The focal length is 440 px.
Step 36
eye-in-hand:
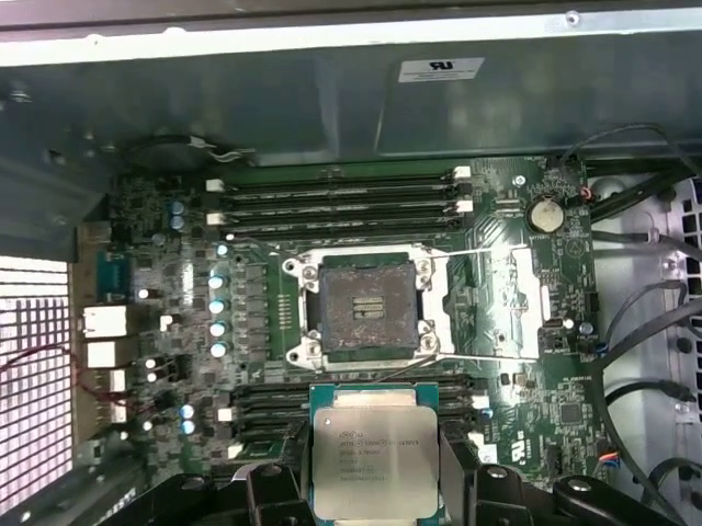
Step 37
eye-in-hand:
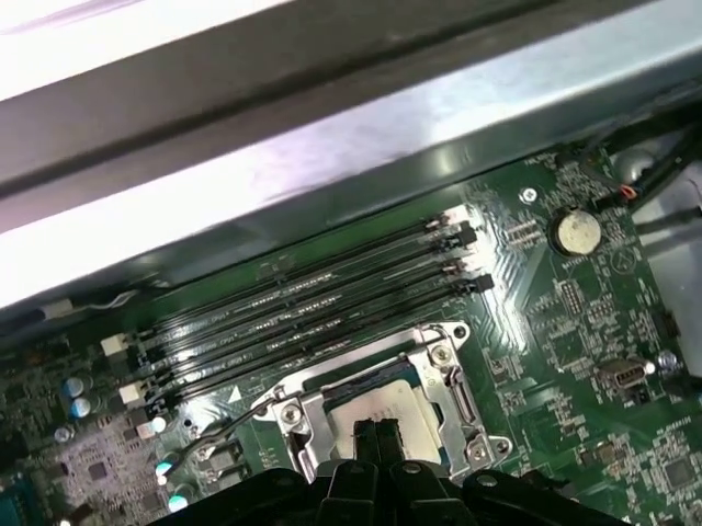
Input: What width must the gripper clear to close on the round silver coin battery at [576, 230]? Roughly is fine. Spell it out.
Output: twenty-one millimetres
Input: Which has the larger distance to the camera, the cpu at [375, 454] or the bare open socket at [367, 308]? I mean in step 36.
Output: the bare open socket
